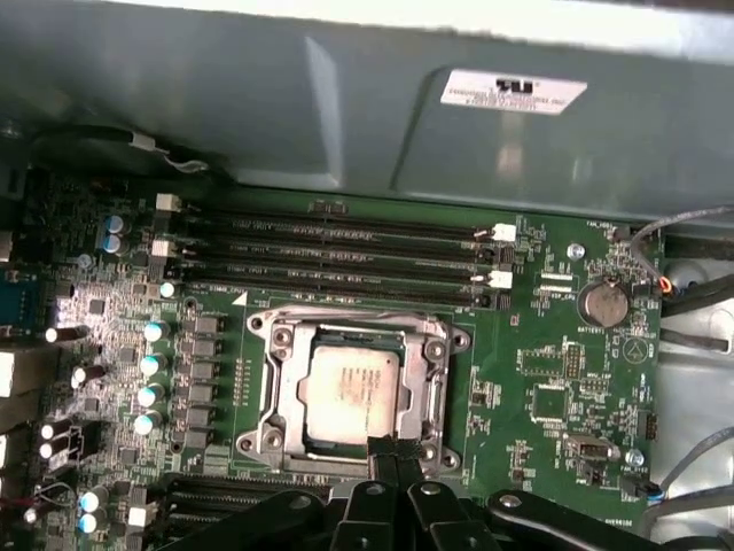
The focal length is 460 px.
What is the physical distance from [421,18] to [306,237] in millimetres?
150

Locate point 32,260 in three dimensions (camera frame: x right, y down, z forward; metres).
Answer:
(-0.147, -0.010, 0.197)

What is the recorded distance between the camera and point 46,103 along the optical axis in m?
0.140

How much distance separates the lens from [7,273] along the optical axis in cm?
20.3

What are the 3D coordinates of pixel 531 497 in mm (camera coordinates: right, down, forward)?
(39, 51, 106)

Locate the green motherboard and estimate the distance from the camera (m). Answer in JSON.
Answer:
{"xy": [551, 380], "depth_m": 0.212}

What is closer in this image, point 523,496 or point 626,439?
point 523,496

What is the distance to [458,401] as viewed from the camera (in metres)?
0.211

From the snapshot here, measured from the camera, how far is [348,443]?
0.204 metres

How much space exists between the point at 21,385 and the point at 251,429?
9.6 cm

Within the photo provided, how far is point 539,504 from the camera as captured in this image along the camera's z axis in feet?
0.343

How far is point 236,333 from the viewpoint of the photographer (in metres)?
0.209

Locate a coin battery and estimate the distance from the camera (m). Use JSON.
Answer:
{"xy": [602, 301], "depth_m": 0.208}

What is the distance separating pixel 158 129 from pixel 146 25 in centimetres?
7.2

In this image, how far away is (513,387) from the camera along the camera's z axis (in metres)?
0.212

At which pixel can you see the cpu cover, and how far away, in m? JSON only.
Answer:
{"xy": [278, 385], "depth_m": 0.204}

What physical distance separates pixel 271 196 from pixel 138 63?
10.1 centimetres

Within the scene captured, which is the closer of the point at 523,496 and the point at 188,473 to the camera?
the point at 523,496

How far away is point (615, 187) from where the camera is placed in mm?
171

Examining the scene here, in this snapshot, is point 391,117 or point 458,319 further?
point 458,319
